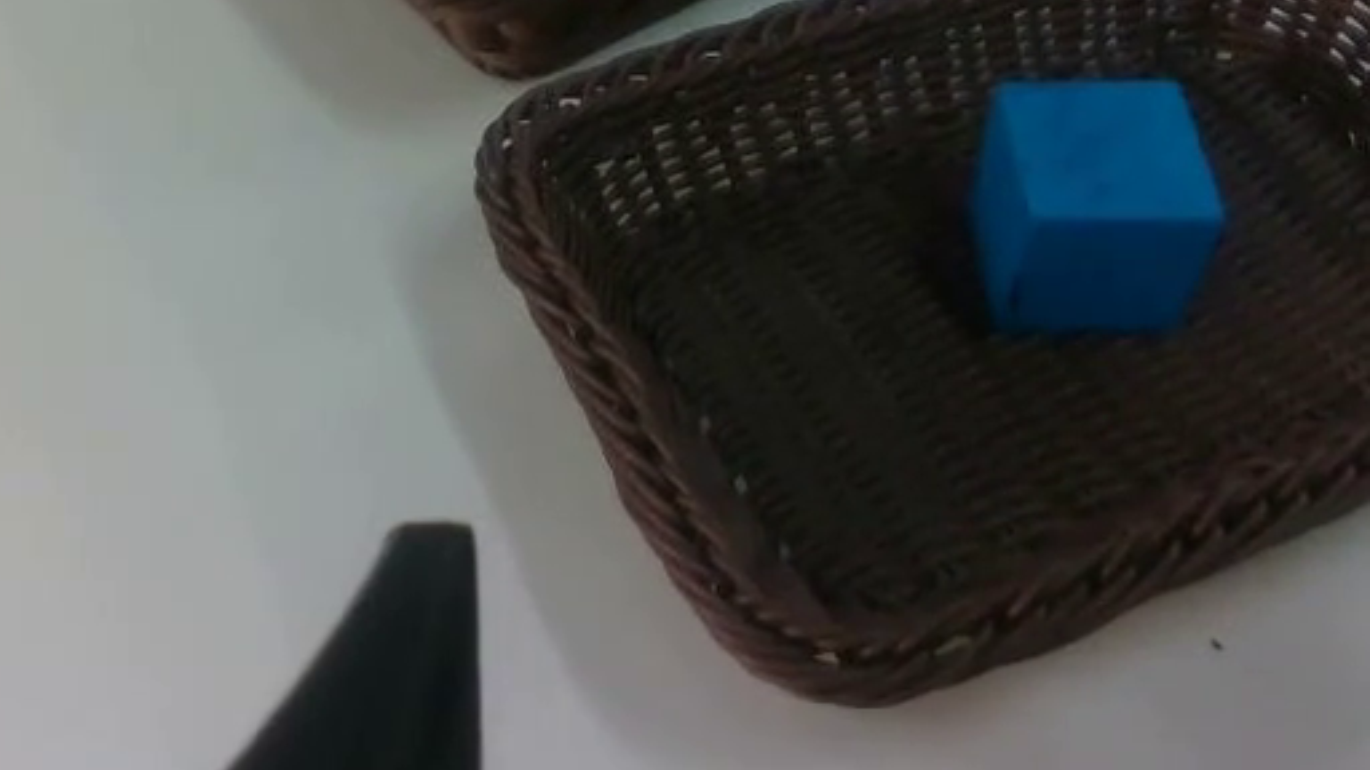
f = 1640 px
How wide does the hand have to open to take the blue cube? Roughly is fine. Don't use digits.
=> Sixty-seven millimetres.
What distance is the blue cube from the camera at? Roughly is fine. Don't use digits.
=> Four hundred twenty-two millimetres.
